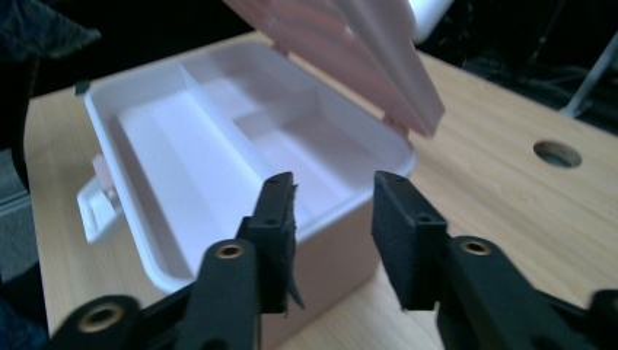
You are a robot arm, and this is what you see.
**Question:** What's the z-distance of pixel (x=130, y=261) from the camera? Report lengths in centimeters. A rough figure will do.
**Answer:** 28 centimeters.

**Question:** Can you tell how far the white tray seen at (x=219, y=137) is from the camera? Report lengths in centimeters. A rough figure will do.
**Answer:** 24 centimeters.

